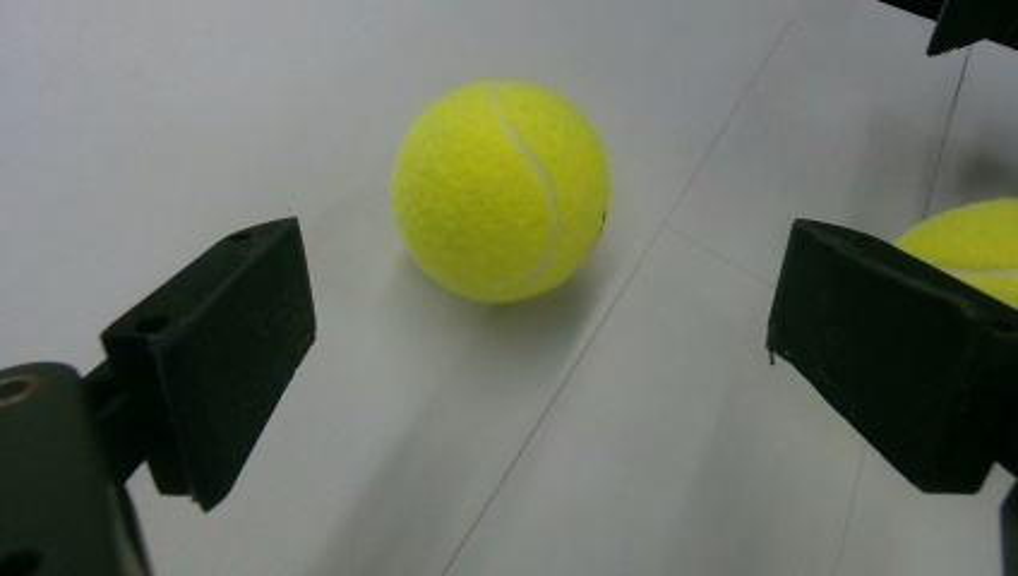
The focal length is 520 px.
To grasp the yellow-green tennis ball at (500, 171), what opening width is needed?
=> 6.0 cm
